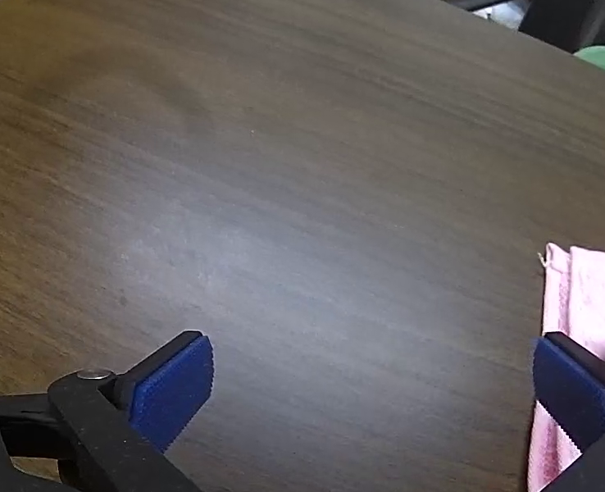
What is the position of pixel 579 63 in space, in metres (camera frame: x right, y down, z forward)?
(0.241, -0.158, 0.480)

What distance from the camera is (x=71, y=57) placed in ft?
1.028

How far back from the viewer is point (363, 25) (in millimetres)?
423

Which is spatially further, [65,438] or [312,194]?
[312,194]

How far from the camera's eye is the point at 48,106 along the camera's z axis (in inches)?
10.97

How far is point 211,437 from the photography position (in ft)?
0.598

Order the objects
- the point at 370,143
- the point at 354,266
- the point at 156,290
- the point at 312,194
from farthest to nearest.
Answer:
the point at 370,143 → the point at 312,194 → the point at 354,266 → the point at 156,290

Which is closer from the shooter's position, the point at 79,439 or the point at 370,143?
the point at 79,439

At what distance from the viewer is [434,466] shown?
18.9 centimetres

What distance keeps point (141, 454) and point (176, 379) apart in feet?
0.140

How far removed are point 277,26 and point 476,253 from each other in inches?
8.48

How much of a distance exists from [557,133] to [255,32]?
0.209 metres

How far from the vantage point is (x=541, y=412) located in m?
0.210

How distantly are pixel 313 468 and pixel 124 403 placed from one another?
0.307 feet

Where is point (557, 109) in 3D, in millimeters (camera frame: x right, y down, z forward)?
(179, -95, 399)

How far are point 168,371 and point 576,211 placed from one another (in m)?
0.266

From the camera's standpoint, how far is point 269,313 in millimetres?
222

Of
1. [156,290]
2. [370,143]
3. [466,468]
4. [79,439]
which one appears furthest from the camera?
[370,143]

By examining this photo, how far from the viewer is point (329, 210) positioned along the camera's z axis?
26.9cm

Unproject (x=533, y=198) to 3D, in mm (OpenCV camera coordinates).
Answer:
(123, -25, 312)

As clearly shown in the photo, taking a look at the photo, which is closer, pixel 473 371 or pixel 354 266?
pixel 473 371

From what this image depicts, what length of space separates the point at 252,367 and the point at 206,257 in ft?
0.171

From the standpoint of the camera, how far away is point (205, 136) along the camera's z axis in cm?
28.8
